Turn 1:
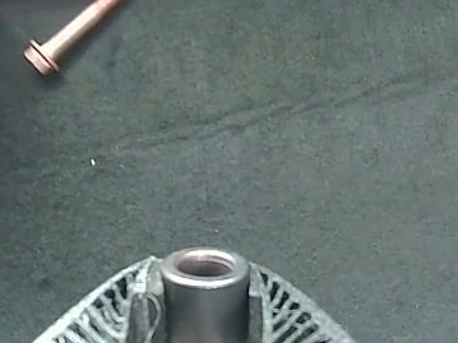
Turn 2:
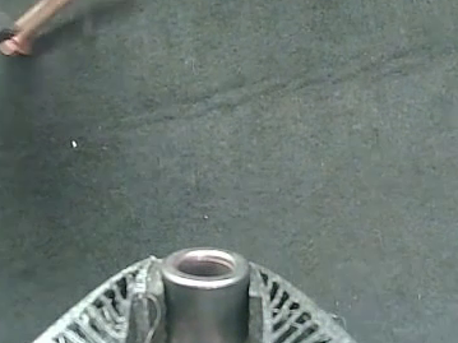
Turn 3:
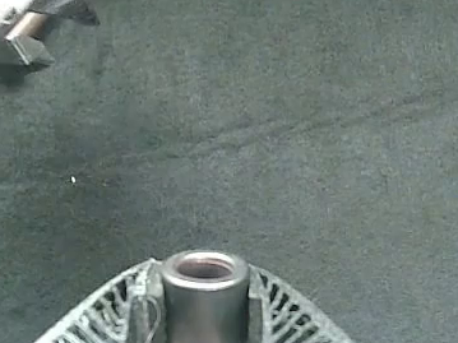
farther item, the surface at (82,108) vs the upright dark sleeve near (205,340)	the surface at (82,108)
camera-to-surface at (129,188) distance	267 millimetres
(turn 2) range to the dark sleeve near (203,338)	123 millimetres
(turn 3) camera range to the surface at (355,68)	268 millimetres
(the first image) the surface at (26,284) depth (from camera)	286 millimetres
